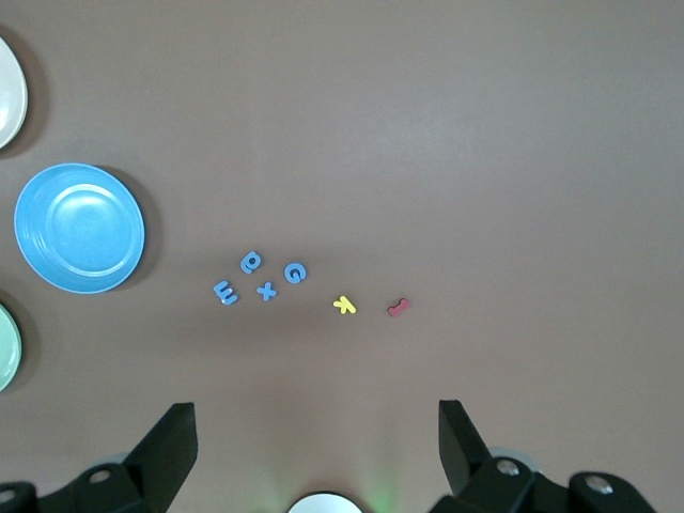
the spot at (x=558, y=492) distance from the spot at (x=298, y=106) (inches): 23
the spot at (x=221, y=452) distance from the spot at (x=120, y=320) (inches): 11
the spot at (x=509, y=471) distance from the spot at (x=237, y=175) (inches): 23
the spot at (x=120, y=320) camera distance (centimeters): 67
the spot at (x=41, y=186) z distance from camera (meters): 0.62
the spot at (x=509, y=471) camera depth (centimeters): 10
